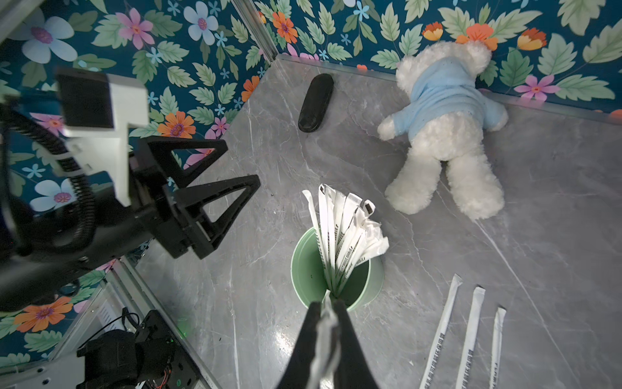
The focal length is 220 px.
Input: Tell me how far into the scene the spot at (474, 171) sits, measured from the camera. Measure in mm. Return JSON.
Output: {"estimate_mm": 342}
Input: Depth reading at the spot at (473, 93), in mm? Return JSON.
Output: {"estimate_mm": 340}
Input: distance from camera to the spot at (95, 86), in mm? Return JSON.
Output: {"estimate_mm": 138}
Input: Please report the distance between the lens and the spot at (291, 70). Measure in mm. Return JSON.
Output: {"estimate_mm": 664}
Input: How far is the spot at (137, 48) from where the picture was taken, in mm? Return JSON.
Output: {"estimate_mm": 497}
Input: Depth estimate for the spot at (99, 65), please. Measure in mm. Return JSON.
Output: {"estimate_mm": 463}
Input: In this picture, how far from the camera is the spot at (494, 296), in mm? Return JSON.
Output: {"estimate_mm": 326}
